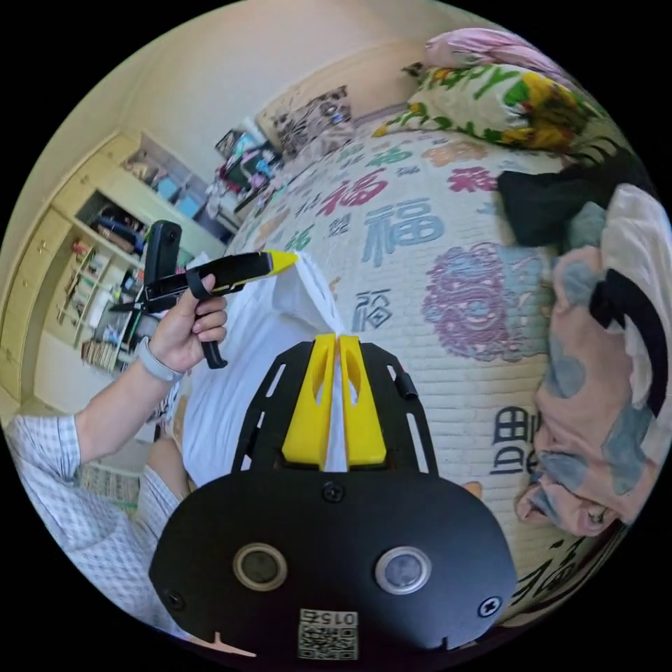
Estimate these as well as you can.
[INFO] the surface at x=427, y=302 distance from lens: 23 cm
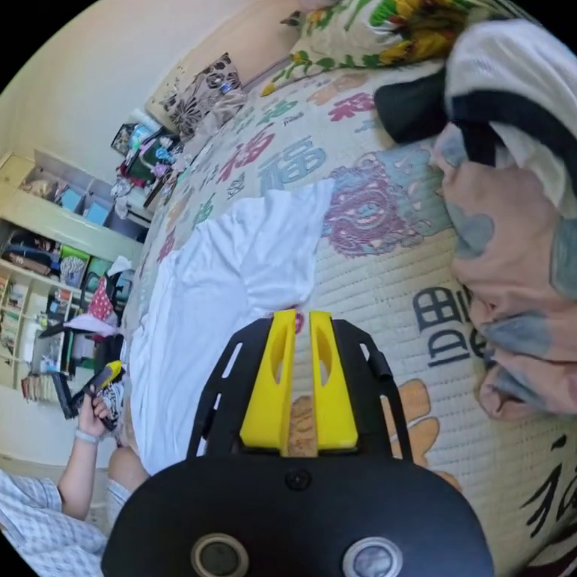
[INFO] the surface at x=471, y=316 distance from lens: 13 cm
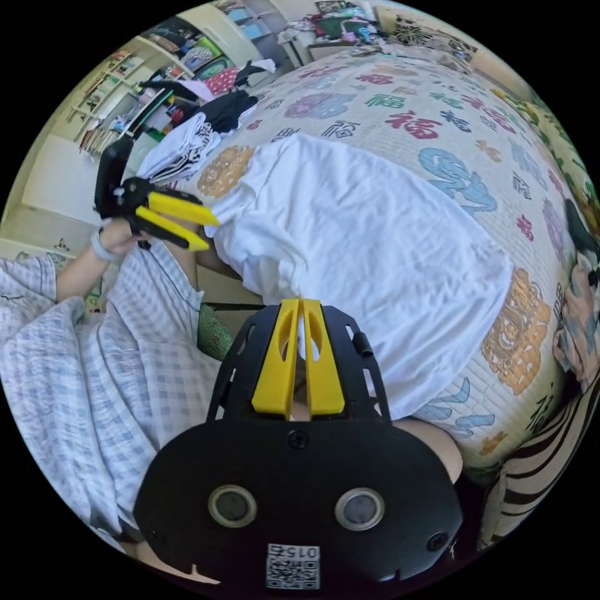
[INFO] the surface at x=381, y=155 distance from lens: 22 cm
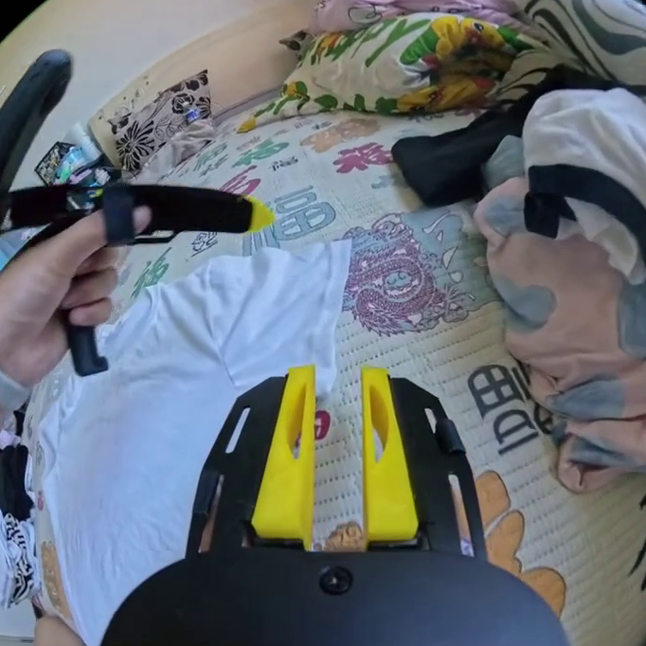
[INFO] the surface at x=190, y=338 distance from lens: 31 cm
